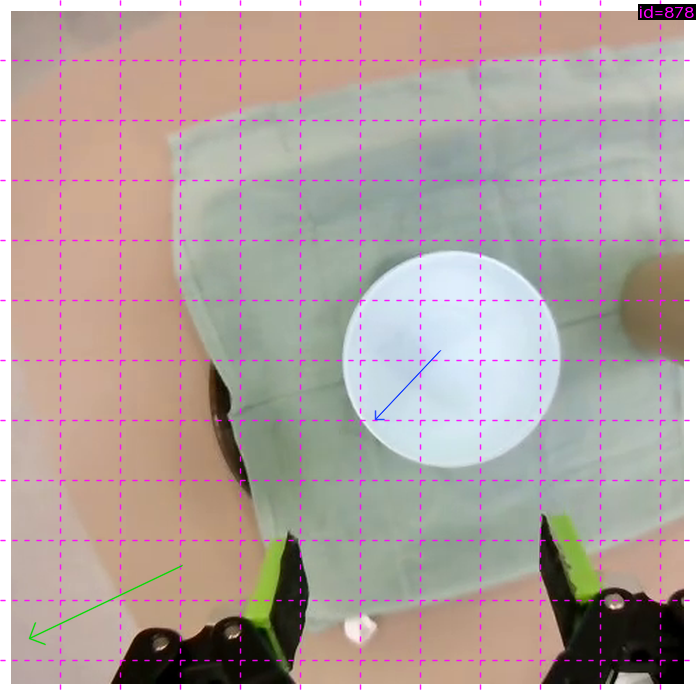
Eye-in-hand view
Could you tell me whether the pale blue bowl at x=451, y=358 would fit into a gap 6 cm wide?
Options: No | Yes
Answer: No
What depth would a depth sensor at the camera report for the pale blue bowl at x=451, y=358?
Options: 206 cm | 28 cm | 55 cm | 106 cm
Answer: 28 cm
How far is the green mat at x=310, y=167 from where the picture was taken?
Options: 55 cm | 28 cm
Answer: 28 cm
